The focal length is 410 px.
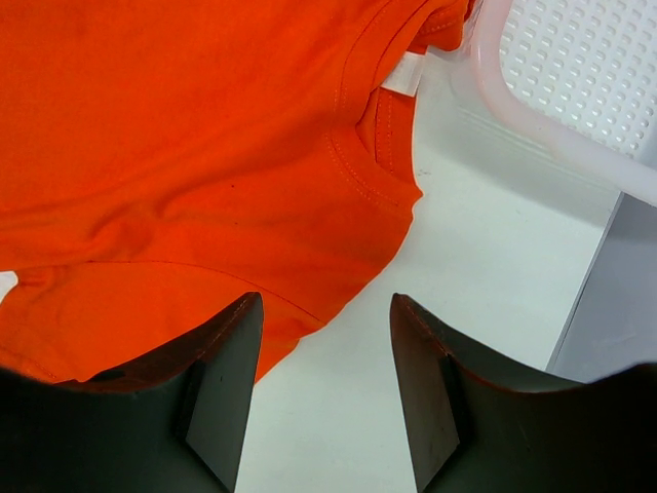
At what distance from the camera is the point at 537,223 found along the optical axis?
1.071 feet

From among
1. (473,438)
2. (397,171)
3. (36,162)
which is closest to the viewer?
(473,438)

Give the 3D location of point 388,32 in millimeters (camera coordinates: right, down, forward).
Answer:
(41, -138, 261)

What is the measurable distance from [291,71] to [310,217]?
0.096 m

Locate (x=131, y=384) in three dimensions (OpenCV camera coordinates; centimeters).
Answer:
(-3.2, 2.3, 6.6)

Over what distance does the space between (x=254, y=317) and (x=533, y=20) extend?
0.300m

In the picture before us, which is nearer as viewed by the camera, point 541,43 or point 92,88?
point 92,88

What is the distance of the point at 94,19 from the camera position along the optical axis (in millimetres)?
231

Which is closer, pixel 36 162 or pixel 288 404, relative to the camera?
pixel 36 162

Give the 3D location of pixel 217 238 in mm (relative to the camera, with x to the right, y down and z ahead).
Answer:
(-72, -4, 271)

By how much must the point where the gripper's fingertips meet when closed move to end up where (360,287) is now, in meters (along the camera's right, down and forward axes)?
(0.026, 0.010, 0.147)

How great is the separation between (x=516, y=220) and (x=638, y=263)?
136 mm

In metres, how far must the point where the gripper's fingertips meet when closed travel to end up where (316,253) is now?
0.138

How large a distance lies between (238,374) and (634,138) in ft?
1.222

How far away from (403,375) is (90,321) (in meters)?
0.232

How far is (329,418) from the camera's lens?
32.1 cm

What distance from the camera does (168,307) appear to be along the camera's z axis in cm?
27.5

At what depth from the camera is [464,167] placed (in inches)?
11.93

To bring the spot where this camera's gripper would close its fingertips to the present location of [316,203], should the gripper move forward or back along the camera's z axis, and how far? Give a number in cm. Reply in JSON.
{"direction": "forward", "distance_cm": 13.1}

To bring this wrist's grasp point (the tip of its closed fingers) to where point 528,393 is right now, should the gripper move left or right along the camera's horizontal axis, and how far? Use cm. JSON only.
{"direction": "right", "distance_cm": 2.3}

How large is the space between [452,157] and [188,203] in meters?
0.190

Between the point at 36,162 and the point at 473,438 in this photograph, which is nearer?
the point at 473,438

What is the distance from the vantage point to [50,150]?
0.785ft

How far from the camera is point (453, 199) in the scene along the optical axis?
30.6cm

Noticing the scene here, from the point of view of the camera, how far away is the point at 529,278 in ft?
1.101

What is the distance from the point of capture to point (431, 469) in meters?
0.090

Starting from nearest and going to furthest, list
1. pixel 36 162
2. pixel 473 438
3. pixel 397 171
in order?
pixel 473 438 → pixel 36 162 → pixel 397 171
